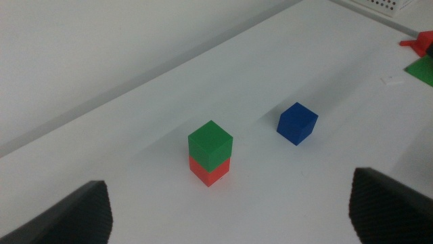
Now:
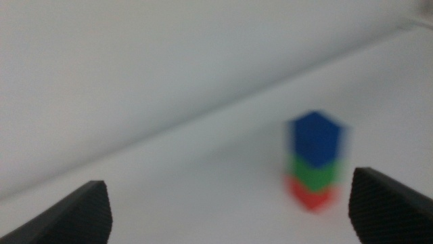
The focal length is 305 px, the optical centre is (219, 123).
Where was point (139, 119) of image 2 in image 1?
[23, 107]
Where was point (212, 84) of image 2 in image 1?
[102, 61]
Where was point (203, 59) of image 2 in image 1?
[87, 37]
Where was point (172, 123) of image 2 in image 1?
[63, 105]
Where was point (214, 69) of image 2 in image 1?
[102, 46]
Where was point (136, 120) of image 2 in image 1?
[19, 109]
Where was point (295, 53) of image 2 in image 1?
[186, 24]
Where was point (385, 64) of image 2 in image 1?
[269, 32]
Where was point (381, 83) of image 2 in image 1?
[265, 51]
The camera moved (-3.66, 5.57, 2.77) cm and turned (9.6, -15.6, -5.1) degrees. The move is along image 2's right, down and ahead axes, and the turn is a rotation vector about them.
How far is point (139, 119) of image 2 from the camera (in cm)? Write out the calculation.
In image 1: (23, 107)
Lens distortion: small
Corrected for the turn = (23, 107) rotated by (-9.6, 15.6, 5.1) degrees = (125, 145)
Parallax in y = 145 - 119 = 26 px
Pixels from centre = 145 - 123 = 22 px
Depth = (focal length · move down - pixels from centre · move ahead) / parallax = (305 · 5.57 - 22 · 2.77) / 26 = (1698.85 - 60.94) / 26 = 1637.91 / 26 = 63.0 cm
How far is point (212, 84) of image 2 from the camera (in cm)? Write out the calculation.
In image 1: (102, 61)
Lens distortion: small
Corrected for the turn = (102, 61) rotated by (-9.6, 15.6, 5.1) degrees = (195, 110)
Parallax in y = 110 - 84 = 26 px
Pixels from centre = 110 - 123 = -13 px
Depth = (focal length · move down - pixels from centre · move ahead) / parallax = (305 · 5.57 - (-13) · 2.77) / 26 = (1698.85 - (-36.01)) / 26 = 1734.86 / 26 = 66.7 cm
